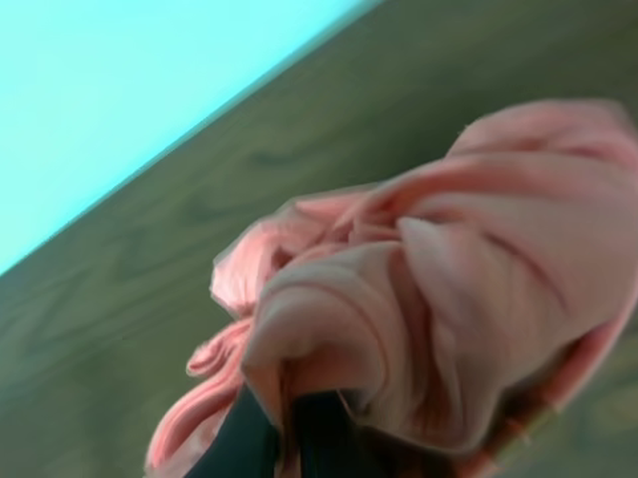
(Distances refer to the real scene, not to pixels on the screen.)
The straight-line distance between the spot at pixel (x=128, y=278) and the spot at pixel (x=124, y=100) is 15.8 centimeters.
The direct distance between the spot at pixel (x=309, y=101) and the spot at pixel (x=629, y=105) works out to 21.5 centimeters.
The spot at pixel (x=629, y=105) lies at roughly 26.6 centimeters from the camera.
